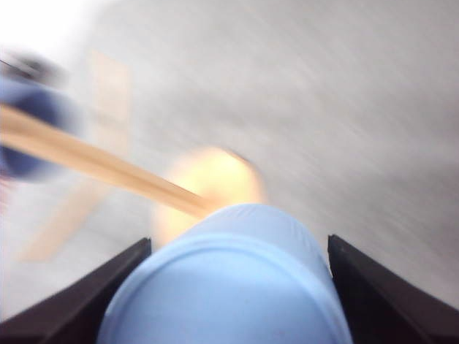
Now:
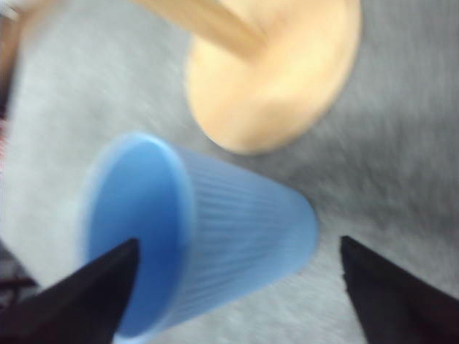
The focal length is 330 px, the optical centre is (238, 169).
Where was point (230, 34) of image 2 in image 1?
[185, 209]
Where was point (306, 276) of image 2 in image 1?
out of view
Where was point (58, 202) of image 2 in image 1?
[38, 266]
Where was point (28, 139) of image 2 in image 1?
[22, 199]
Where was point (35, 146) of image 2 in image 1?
[27, 208]
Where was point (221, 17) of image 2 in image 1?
[181, 201]
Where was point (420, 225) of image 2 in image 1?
out of view
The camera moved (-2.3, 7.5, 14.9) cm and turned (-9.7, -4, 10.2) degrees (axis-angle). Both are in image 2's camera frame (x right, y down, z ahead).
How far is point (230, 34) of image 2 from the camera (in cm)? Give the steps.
In image 1: (185, 209)
Lens distortion: small
Corrected for the turn = (185, 209) rotated by (9.7, 4, -10.2) degrees = (212, 160)
Shift in y = 160 - 34 = 126 px
Pixels from centre = 160 - 169 = -9 px
Depth = (focal length * move down - pixels from centre * move ahead) / shift = (330 * 7.5 - (-9) * 14.9) / 126 = (2475 - (-134.1)) / 126 = 2609.1 / 126 = 20.7 cm
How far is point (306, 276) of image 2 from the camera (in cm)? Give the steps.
In image 1: out of view, so can't triangulate
Estimated depth ≈ 19.6 cm
